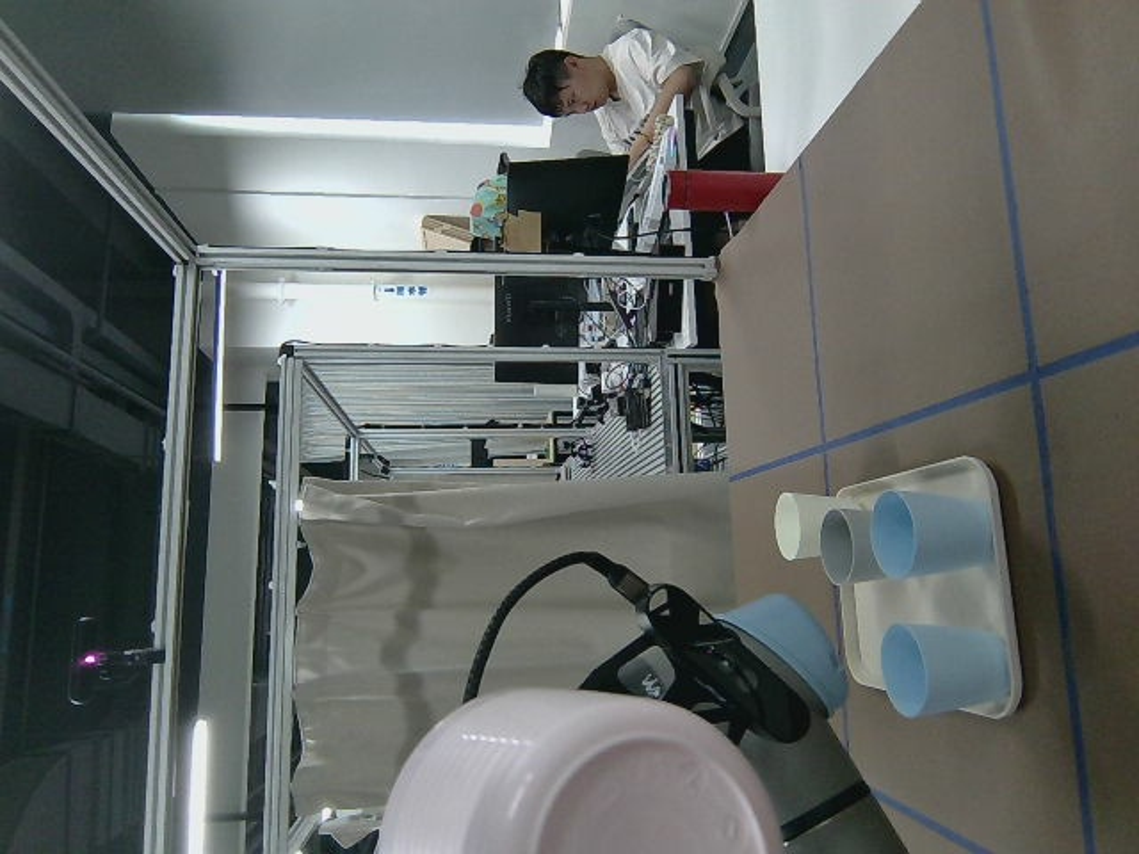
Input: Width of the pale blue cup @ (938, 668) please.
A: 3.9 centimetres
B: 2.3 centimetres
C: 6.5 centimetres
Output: C
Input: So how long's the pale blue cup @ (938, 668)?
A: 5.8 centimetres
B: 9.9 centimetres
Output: B
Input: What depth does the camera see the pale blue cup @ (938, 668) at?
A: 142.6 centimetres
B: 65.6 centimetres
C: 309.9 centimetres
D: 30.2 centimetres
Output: B
